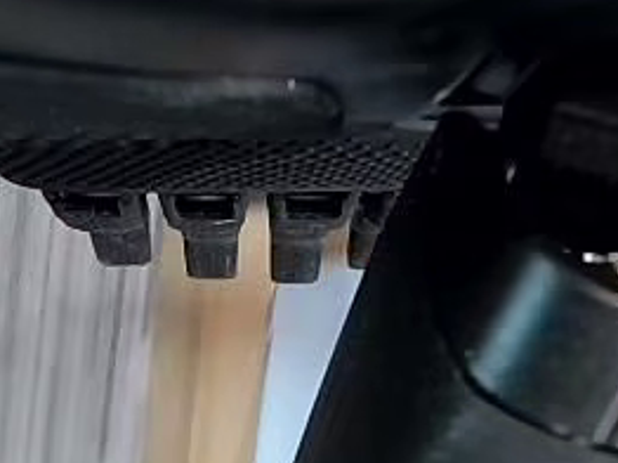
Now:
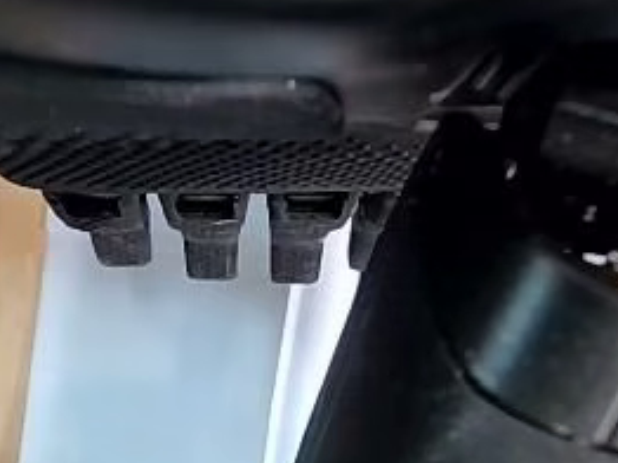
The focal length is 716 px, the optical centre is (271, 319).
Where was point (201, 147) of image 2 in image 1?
on the gripper
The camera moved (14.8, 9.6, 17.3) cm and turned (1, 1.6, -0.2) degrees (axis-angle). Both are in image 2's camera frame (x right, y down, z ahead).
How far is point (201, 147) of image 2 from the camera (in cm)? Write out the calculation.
In image 1: it moves with the camera, so can't triangulate
Estimated depth: about 10.2 cm
